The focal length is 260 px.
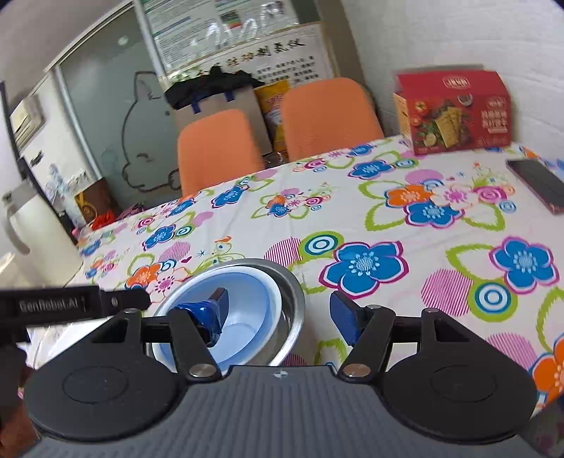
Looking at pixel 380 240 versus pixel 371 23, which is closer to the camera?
pixel 380 240

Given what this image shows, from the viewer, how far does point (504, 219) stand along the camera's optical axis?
23.5 cm

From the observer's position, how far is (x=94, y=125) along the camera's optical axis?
4.599ft

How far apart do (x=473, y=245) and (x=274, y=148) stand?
1.203 meters

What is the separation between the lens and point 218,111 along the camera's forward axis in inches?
47.19

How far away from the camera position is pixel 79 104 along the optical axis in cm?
130.3

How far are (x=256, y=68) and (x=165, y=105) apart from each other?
1.983ft

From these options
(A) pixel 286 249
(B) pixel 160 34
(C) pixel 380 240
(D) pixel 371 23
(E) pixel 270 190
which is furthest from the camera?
(B) pixel 160 34

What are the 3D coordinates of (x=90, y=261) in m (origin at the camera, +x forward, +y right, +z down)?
(0.513, -0.464, 0.076)

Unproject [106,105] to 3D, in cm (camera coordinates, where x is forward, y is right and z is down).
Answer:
(133.7, -118.5, -84.0)

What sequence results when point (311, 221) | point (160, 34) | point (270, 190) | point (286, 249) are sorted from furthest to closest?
point (160, 34), point (270, 190), point (311, 221), point (286, 249)

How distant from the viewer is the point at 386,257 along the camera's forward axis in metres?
0.264

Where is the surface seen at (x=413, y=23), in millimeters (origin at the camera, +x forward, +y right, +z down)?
(542, 402, -635)

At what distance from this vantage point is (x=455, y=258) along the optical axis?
0.740ft

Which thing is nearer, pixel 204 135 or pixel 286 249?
pixel 286 249

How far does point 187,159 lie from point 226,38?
2.540 ft

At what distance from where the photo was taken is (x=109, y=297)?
134 mm

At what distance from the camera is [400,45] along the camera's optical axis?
0.696 meters

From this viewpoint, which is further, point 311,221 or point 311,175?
point 311,175

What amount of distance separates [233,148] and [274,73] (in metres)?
0.627

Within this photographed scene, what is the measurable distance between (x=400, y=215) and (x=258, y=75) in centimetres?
130.1

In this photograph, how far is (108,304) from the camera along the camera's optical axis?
129 mm

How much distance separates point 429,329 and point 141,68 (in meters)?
1.793
